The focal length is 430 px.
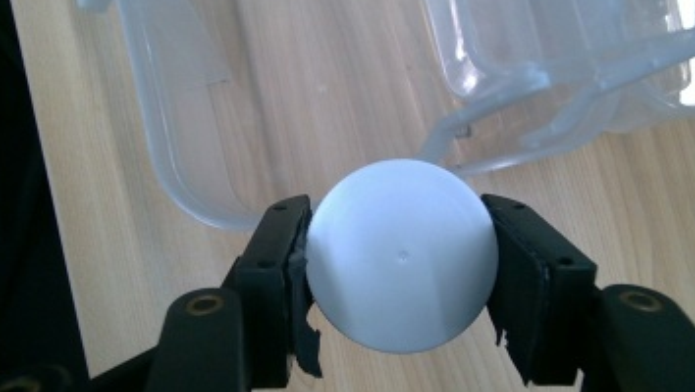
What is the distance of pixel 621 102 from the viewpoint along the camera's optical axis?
281 mm

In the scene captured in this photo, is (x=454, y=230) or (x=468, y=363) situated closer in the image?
(x=454, y=230)

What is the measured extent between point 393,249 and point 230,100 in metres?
0.215

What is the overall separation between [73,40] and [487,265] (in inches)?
11.28

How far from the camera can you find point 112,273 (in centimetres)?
24.9

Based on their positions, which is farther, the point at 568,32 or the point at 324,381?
the point at 568,32

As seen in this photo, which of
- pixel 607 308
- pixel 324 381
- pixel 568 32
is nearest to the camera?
pixel 607 308

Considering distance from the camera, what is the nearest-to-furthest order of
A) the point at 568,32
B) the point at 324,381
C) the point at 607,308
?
the point at 607,308
the point at 324,381
the point at 568,32

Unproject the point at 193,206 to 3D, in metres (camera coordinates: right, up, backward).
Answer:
(-0.056, -0.004, -0.156)

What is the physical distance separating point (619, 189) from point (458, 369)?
15.7 cm

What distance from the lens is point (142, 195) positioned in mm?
254

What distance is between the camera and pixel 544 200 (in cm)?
27.0

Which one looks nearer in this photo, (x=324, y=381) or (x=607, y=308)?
(x=607, y=308)

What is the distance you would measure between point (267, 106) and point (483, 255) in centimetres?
21.2

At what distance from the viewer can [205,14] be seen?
0.267 m

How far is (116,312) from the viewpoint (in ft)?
0.810

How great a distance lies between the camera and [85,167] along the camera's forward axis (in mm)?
254

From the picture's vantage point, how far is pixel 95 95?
0.259 meters

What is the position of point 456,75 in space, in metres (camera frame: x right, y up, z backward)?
(0.070, 0.078, -0.273)

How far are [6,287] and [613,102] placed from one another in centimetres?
43.3

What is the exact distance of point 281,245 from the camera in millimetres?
76

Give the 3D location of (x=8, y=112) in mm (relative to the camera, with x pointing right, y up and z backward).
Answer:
(-239, 59, -306)

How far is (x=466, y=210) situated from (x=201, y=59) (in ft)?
0.772
